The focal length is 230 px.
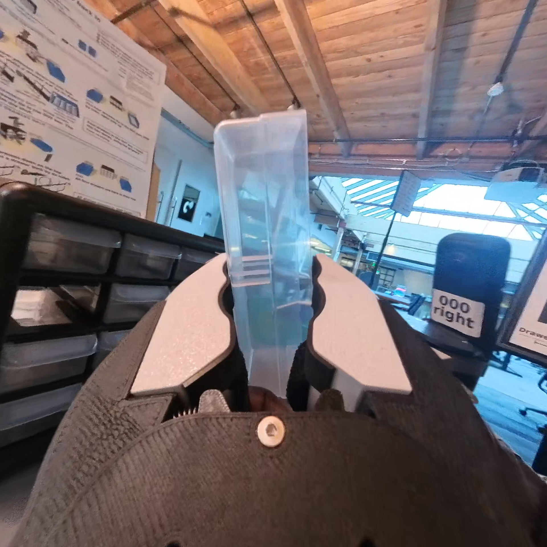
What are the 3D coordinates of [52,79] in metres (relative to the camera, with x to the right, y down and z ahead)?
(-0.388, -0.340, 0.403)

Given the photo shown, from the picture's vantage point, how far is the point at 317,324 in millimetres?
80

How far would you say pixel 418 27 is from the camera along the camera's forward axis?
2.223 meters

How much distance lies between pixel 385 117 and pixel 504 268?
4.369 meters

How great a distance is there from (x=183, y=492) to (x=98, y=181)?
0.586 metres

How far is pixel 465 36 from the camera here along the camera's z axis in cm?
218.5

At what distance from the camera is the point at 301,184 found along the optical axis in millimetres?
97

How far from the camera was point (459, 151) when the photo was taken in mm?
3544

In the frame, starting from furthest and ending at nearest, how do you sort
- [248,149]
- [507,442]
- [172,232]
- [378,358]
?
[507,442], [172,232], [248,149], [378,358]

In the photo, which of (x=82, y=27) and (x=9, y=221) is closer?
(x=9, y=221)

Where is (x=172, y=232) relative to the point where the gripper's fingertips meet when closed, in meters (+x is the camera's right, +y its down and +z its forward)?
(-0.101, -0.031, 0.087)

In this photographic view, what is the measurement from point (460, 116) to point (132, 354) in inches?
176.70

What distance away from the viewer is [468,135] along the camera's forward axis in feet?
10.966

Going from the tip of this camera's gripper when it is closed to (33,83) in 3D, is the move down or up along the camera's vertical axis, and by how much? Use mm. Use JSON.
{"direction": "up", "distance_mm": 306}

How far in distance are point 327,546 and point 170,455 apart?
3.1 cm

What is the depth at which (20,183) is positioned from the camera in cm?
14.1

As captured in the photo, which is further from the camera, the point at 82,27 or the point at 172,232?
the point at 82,27

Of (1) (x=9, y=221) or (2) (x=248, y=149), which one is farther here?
(1) (x=9, y=221)

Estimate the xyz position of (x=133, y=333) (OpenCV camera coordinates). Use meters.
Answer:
(-0.047, 0.020, 0.077)

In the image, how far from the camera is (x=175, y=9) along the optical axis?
97.87 inches

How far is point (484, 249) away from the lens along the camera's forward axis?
168mm

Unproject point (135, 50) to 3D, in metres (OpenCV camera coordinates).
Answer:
(-0.307, -0.496, 0.511)

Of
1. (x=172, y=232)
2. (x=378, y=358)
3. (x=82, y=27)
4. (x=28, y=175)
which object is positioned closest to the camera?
(x=378, y=358)

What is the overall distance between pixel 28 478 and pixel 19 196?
0.212m

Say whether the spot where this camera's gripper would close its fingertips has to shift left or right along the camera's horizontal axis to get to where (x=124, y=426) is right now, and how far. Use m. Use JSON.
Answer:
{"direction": "left", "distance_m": 0.034}

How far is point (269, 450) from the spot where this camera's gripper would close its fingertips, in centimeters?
10.7
